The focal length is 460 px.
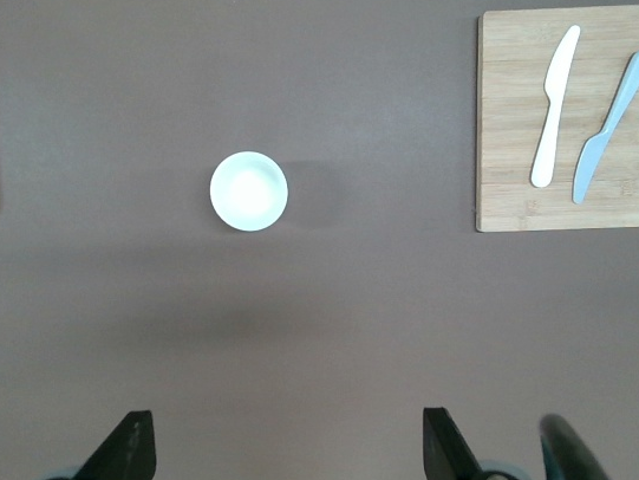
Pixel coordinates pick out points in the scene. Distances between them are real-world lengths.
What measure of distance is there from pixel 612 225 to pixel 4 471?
0.80 m

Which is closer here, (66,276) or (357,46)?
(357,46)

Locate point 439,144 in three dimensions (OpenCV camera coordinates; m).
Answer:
(0.137, -0.108, 0.520)

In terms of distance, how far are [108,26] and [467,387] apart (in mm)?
589

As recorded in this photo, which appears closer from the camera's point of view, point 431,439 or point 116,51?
point 431,439

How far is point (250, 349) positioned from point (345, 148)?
0.26 metres

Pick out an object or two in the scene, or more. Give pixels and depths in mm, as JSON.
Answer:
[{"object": "table", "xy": [281, 448], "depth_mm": 568}]

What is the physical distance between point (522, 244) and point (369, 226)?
182mm

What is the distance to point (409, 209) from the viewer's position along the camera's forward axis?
530mm

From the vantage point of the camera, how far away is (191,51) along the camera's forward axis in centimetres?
50.6

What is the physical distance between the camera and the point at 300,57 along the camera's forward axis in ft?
1.66

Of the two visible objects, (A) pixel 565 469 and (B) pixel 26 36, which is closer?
(A) pixel 565 469

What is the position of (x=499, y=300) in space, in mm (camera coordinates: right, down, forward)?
(215, 73, 544)

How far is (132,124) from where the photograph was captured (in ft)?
1.69

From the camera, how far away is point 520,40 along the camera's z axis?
49.2 centimetres

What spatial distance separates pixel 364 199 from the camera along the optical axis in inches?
20.79

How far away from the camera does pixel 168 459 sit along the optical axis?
1.868 feet

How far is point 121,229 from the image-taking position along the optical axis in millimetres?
532
